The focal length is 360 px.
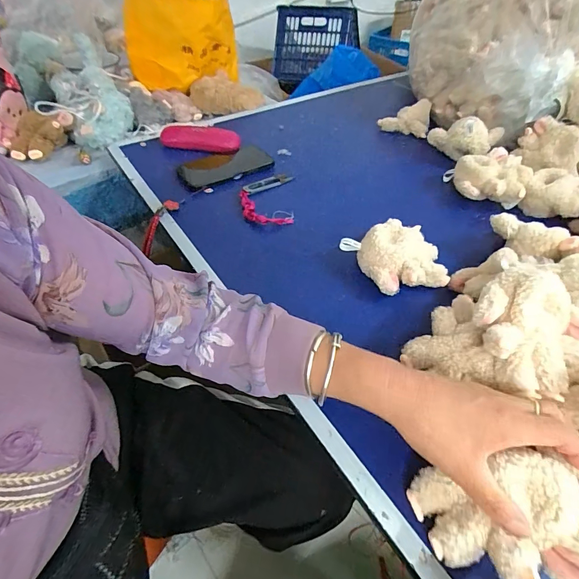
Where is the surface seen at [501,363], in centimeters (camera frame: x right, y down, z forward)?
(20.0, 6.9, 33.6)

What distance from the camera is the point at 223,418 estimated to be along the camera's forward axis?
17.38 inches

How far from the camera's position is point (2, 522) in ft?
0.745

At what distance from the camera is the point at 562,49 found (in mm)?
598

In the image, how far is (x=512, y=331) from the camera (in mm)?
328

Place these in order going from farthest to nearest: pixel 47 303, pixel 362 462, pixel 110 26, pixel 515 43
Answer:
pixel 110 26, pixel 515 43, pixel 362 462, pixel 47 303

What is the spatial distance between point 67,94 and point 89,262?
0.716 meters

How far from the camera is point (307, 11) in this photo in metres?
1.331

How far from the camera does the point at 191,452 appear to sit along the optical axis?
0.423 m

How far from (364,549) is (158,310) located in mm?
699

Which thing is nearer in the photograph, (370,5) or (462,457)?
(462,457)

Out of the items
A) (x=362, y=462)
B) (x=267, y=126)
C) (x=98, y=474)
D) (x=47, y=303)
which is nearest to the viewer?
(x=47, y=303)

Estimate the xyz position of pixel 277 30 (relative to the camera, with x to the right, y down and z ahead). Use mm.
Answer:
(-48, -1049, 1442)

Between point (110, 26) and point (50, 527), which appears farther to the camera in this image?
point (110, 26)

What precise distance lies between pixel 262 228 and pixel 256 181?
0.344ft

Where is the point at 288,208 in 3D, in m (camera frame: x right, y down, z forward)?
(-0.001, -0.130, 0.574)

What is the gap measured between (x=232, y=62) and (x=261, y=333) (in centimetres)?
76.2

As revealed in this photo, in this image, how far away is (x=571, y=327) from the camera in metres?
0.345

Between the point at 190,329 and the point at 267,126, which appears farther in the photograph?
the point at 267,126

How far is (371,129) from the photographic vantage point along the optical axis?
77.2 centimetres

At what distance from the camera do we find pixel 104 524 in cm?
32.8

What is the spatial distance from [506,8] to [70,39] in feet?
2.996

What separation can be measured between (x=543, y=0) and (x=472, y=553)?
32.86 inches
